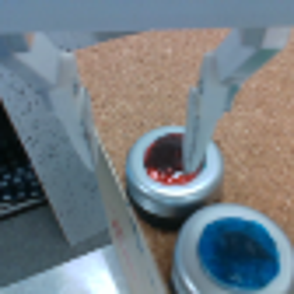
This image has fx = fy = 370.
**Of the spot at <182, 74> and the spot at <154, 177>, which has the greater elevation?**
spot at <154, 177>

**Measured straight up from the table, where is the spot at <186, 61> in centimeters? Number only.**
0.0

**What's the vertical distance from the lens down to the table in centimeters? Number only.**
23.2

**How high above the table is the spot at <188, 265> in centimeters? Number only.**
3.7

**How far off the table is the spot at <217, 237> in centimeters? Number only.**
4.2

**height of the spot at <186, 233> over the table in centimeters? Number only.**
3.8

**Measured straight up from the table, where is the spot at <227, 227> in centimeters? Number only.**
4.3

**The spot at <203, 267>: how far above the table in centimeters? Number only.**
4.0

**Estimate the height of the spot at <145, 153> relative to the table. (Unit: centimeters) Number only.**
3.9

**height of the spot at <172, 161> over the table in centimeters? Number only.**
4.0

